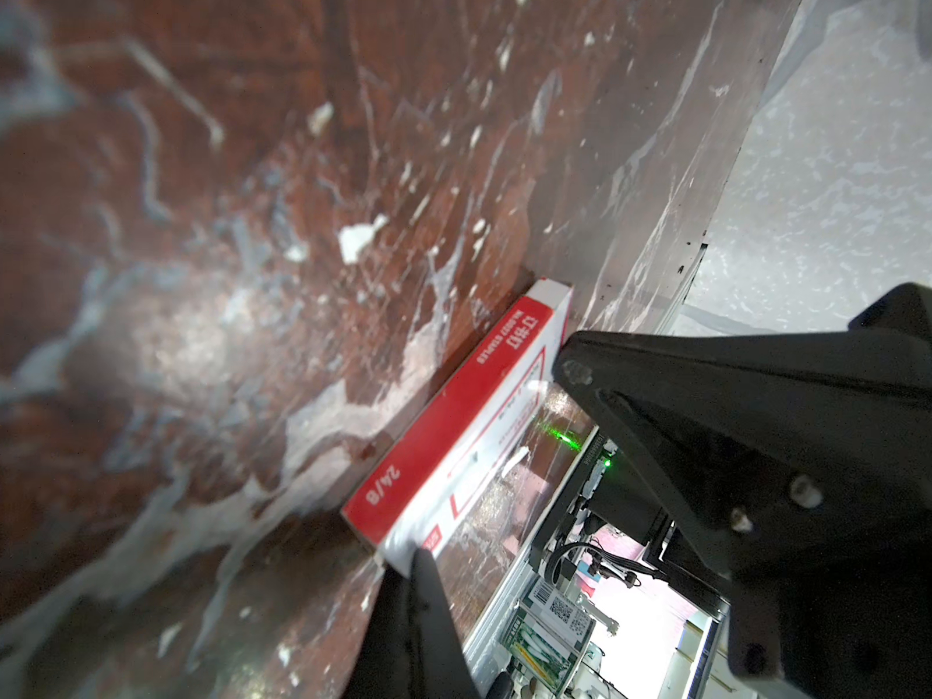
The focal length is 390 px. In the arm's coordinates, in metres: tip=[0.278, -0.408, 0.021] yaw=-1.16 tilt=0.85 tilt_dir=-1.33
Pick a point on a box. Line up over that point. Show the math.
Box: pixel (408, 508)
Spot straight below the gripper: (376, 545)
Error right in the picture ≈ -0.001 m
Error up in the picture ≈ 0.027 m
Picture right, in the arm's axes = (cos(yaw), sin(yaw)) = (cos(-1.16), sin(-1.16)) = (0.399, -0.917)
Picture up, in the arm's axes = (-sin(yaw), cos(yaw)) = (0.917, 0.399)
Move = error right × picture right + error up × picture up = -0.001 × (0.399, -0.917) + 0.027 × (0.917, 0.399) = (0.024, 0.012) m
Goal = tip + move = (0.278, -0.408) + (0.024, 0.012) = (0.302, -0.396) m
Length of the move = √(0.024² + 0.012²) = 0.027 m
Lined up to begin with (within 0.02 m)? 0.027 ≥ 0.02, so no
